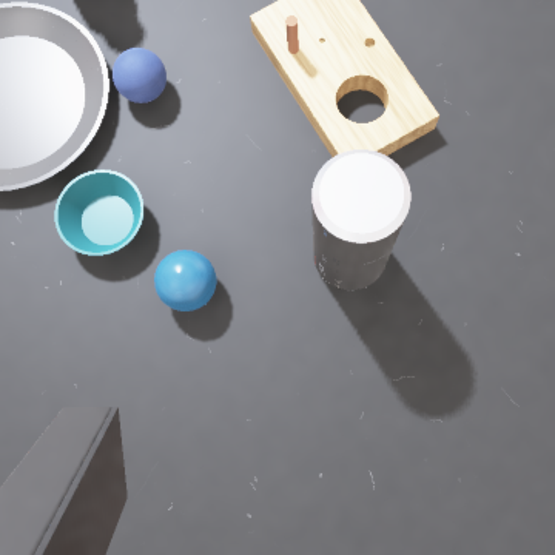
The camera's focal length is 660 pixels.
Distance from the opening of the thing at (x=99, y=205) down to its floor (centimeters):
1.9
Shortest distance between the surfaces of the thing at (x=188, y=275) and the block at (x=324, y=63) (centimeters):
11.9
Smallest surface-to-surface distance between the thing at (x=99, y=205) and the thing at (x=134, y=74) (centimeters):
5.9
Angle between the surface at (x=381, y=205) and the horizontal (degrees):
0
